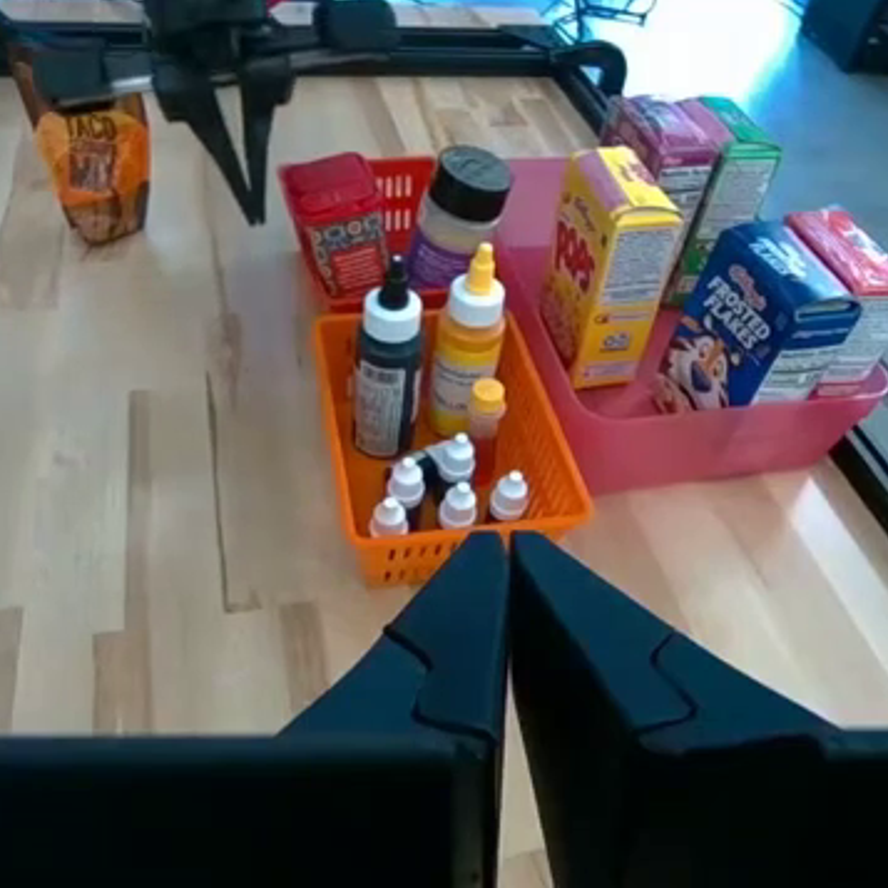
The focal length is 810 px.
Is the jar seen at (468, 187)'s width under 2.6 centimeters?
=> No
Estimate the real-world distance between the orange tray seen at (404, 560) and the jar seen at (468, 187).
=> 20.3 centimeters
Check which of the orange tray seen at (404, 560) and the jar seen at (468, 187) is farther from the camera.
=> The jar
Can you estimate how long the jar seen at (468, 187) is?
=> 8.1 centimeters
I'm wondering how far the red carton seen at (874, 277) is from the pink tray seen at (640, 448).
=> 14.2 centimeters
